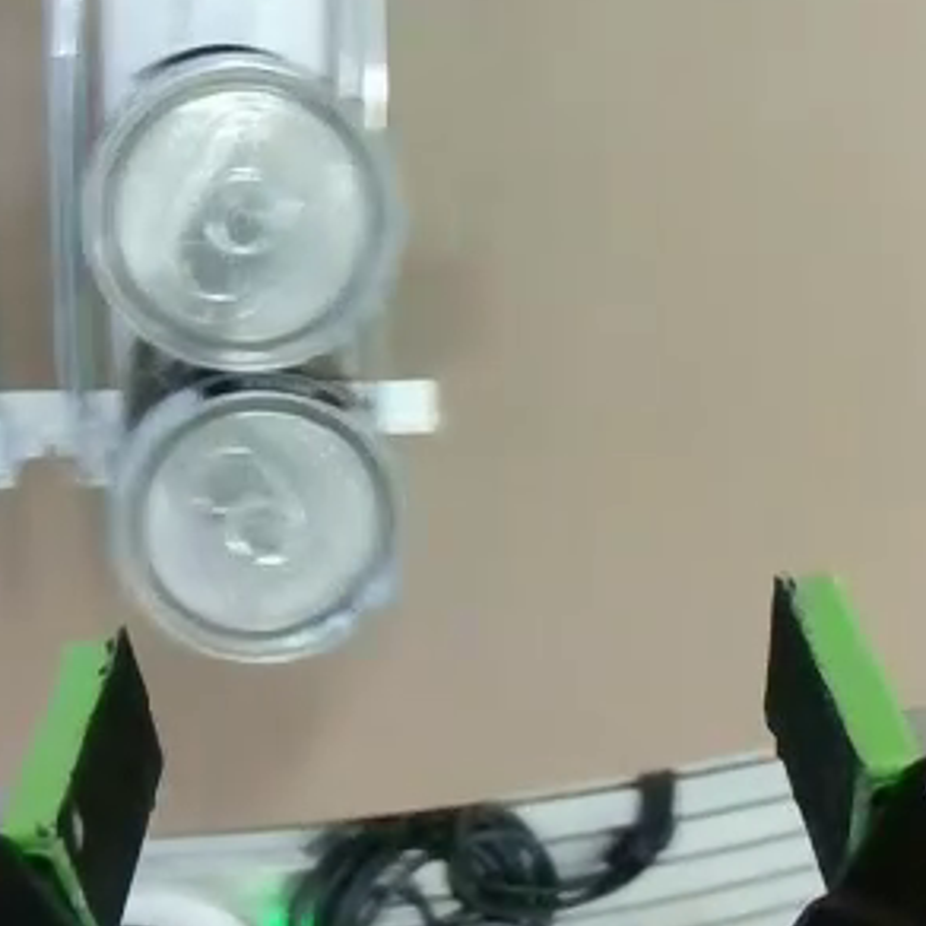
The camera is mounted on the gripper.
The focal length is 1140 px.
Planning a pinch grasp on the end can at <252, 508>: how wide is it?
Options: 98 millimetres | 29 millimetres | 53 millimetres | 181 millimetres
53 millimetres
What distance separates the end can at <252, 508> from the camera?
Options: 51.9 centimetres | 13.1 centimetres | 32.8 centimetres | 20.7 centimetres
20.7 centimetres
